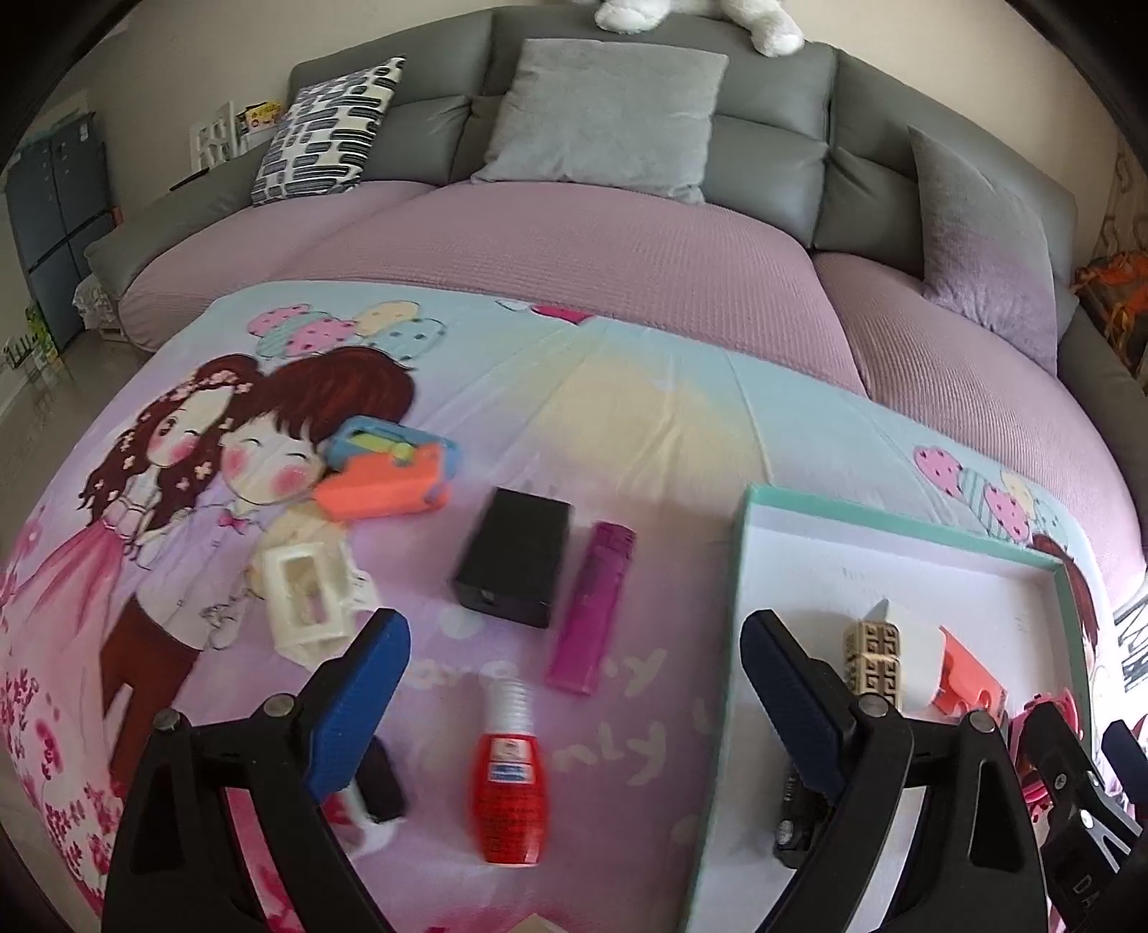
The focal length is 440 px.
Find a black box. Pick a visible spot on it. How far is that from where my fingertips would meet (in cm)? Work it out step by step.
Where the fingertips would meet: pixel (571, 609), depth ~ 13.1 cm
Black box: pixel (511, 562), depth ~ 17.4 cm
Ahead = object depth - fingertip depth = 17.4 - 13.1 = 4.3 cm
Right of the fingertips ~ -2.4 cm
Down from the fingertips ~ -0.8 cm
Distance = sqrt(ahead**2 + right**2 + down**2) = sqrt(4.3**2 + (-2.4)**2 + (-0.8)**2) = 5.0 cm
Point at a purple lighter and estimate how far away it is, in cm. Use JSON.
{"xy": [575, 665], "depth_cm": 16.9}
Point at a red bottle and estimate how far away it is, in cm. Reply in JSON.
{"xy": [508, 802], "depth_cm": 12.6}
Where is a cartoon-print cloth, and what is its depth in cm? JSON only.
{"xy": [651, 432], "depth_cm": 25.1}
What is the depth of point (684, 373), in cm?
29.0
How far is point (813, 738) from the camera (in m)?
0.070
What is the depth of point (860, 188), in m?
0.554
